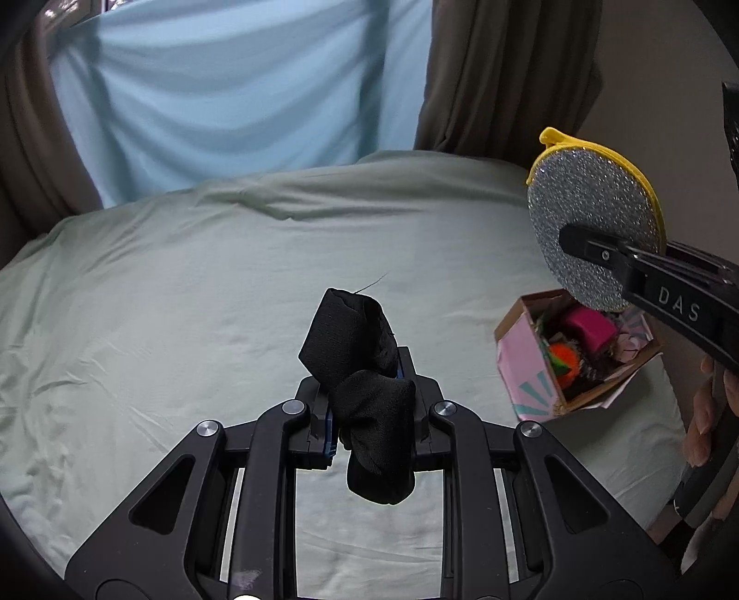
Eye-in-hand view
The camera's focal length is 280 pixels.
[request] For this image, is pixel x=368, y=442 less than 7 inches away from the camera?
[reply] Yes.
[request] I want to know how far pixel x=459, y=293 is from pixel x=525, y=145. [inches] Roughly is fine.
[reply] 25 inches.
[request] Is it pixel x=196, y=167 or pixel x=330, y=438 that's farther from the camera?
[reply] Pixel x=196, y=167.
[request] How far does the camera sit from pixel x=459, y=293 in inches? Roughly is fine.
[reply] 20 inches.
[request] State how much farther from the camera pixel x=361, y=129 is than pixel x=393, y=195. [inches] Roughly is fine.
[reply] 6 inches.
[request] Tell me the distance from the camera to pixel x=525, y=145. [inches] Roughly is fine.
[reply] 28 inches.
[request] Straight-line distance, pixel x=330, y=438 to pixel x=196, y=167 in inches? Roughly is fine.
[reply] 36 inches.
